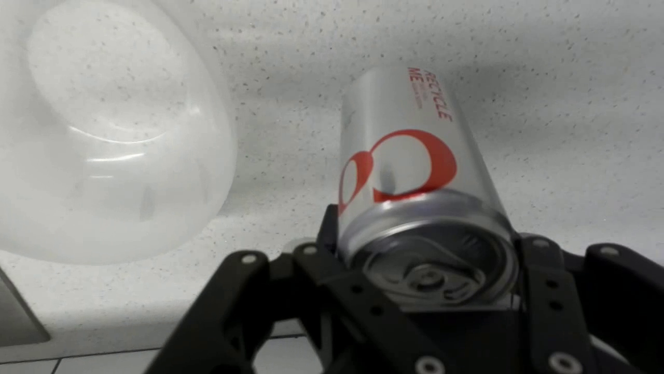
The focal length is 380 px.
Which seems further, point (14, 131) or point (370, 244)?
point (14, 131)

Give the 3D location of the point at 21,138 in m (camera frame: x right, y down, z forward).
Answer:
(-0.233, -0.033, 0.280)

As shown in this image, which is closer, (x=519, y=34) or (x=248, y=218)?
(x=519, y=34)

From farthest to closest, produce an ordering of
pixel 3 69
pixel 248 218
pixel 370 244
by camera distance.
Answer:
pixel 248 218 → pixel 3 69 → pixel 370 244

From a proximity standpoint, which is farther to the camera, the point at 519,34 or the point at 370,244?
the point at 519,34

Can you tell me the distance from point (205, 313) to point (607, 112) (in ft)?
1.20

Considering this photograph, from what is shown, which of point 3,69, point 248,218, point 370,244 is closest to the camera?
point 370,244

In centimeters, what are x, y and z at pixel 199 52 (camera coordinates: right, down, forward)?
(-9.7, -9.2, 26.9)

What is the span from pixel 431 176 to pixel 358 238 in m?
0.03

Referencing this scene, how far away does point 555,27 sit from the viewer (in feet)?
0.92

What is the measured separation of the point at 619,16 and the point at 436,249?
0.906 feet

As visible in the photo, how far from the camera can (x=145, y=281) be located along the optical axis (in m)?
0.40

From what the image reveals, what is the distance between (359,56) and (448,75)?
0.239 ft

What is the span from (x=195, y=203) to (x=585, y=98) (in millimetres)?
324

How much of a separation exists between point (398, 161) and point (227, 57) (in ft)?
0.62

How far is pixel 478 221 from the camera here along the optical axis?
0.382ft

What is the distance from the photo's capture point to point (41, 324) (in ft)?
1.39

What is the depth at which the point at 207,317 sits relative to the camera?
0.299ft

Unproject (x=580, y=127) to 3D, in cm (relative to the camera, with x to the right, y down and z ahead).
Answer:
(21.5, -4.9, 33.2)

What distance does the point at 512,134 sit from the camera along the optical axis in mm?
330

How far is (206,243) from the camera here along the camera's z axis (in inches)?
14.74

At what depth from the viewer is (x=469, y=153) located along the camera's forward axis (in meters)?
0.14

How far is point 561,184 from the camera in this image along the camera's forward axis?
36.8cm
